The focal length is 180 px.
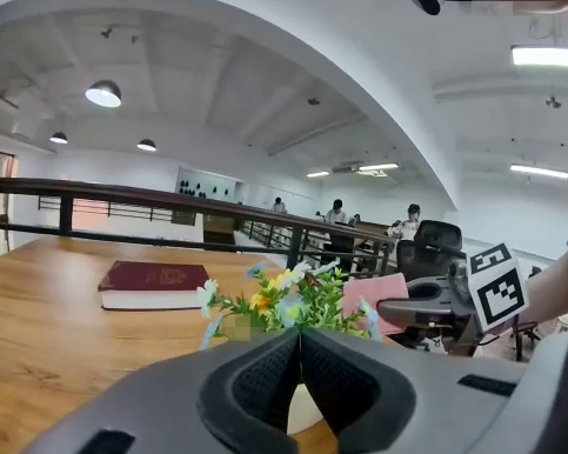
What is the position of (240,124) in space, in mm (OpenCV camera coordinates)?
(-1316, -3061, 4909)

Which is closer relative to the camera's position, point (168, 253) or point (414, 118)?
point (168, 253)

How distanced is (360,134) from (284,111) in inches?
75.03

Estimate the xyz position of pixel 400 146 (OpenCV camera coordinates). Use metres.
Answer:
(1.373, -1.001, 1.799)

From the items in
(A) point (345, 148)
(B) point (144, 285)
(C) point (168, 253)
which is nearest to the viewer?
(B) point (144, 285)

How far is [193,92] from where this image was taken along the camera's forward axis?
11.470 feet

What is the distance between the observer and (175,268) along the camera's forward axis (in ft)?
1.294

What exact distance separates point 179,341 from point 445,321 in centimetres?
37.9

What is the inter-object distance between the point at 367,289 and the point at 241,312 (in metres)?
0.193

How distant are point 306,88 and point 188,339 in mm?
3989

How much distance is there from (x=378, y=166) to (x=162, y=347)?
513.8 centimetres

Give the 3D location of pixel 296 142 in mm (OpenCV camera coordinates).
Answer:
(358, -2531, 5096)

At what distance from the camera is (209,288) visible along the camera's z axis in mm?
155

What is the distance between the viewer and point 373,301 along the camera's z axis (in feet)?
0.757

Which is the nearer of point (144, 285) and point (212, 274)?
point (144, 285)

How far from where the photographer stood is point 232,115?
4.483m

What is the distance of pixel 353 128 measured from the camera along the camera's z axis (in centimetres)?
369.2

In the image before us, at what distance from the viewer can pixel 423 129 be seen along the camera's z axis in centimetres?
181.0

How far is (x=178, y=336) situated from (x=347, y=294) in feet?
0.944

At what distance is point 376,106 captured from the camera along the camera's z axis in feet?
4.240

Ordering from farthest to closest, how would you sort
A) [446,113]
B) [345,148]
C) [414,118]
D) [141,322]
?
1. [345,148]
2. [446,113]
3. [414,118]
4. [141,322]

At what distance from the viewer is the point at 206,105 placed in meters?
4.048

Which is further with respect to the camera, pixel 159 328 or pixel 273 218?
pixel 273 218
